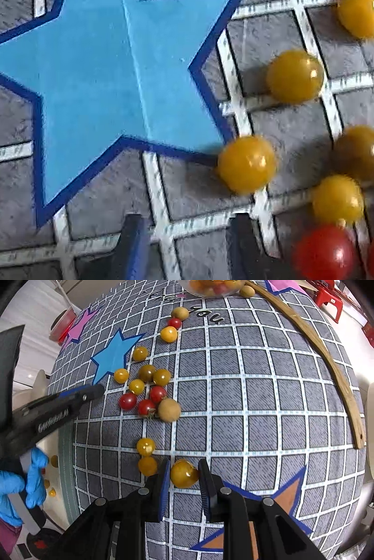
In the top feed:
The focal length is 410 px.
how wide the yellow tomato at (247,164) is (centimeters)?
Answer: Best guess: 2.3 centimeters.
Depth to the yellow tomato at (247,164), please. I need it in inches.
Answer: It's 5.7 inches away.
